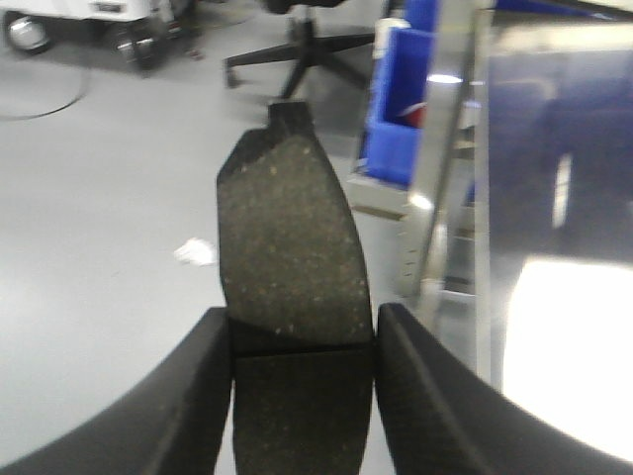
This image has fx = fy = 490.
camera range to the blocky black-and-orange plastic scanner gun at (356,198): not found
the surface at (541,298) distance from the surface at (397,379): 30.5 centimeters
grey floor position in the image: (100,198)
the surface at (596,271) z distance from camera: 37.6 centimeters
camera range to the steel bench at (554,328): 34.8 centimeters
